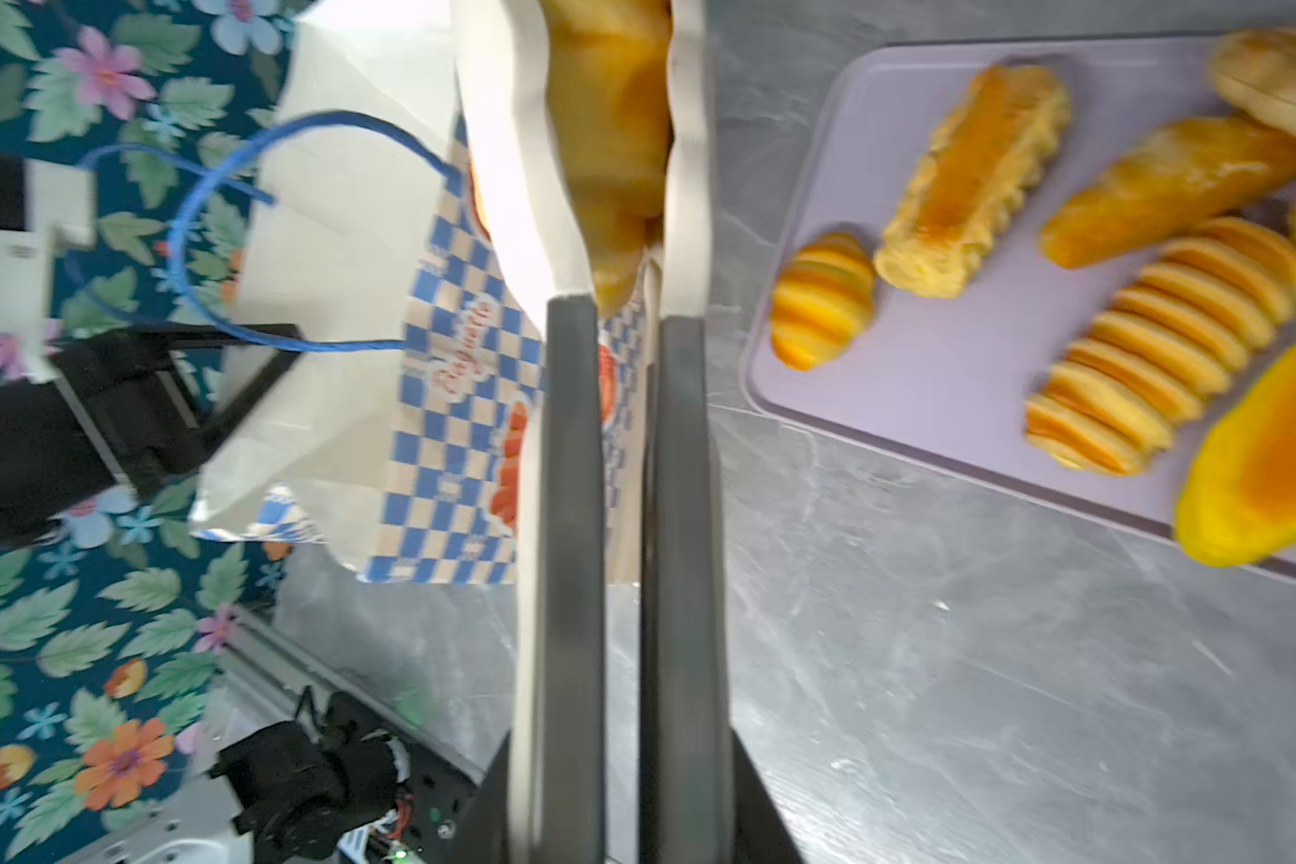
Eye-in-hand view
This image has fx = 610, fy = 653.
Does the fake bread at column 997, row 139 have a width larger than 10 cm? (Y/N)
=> N
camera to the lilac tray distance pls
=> approx. 40.3 cm
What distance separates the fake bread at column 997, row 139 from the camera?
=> approx. 37.0 cm
